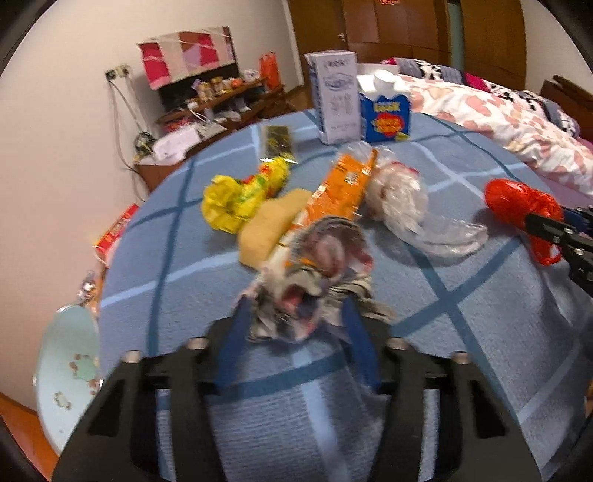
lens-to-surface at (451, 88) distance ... 542 mm
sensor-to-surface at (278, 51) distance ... 2471 mm
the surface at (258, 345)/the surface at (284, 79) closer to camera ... the surface at (258, 345)
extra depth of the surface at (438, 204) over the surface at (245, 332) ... 93 mm
